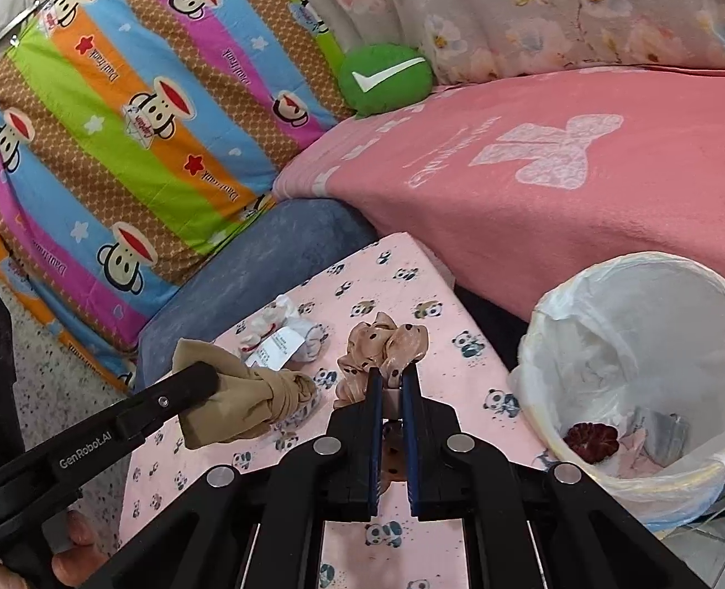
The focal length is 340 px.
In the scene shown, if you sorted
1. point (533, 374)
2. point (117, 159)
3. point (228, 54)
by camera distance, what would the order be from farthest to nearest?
point (228, 54), point (117, 159), point (533, 374)

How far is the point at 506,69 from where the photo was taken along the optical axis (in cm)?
85.3

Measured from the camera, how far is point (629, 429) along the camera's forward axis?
1.052 ft

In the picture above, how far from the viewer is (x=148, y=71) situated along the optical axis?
2.313 feet

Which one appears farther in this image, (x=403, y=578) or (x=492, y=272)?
(x=492, y=272)

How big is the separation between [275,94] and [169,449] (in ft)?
3.508

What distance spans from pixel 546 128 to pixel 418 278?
37.2cm

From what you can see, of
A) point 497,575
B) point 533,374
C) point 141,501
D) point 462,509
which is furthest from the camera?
point 141,501

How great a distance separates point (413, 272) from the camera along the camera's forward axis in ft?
1.513

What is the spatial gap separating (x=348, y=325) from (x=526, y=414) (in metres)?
0.263

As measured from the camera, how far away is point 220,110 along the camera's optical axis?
0.899 m

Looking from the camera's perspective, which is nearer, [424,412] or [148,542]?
[148,542]

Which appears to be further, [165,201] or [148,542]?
[165,201]

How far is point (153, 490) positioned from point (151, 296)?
2.275 feet

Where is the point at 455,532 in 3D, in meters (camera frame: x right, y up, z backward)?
(0.066, -0.181, -0.207)

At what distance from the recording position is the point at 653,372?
325 mm

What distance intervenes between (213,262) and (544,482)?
1.108 metres

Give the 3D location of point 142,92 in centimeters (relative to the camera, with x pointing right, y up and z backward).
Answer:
(-66.2, 58.5, -72.1)

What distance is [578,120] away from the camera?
1.515ft

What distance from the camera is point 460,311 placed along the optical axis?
0.372 m

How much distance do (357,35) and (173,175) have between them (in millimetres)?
853

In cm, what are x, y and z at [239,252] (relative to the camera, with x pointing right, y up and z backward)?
(-36.7, 12.3, -97.2)

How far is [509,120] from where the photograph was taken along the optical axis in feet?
1.927
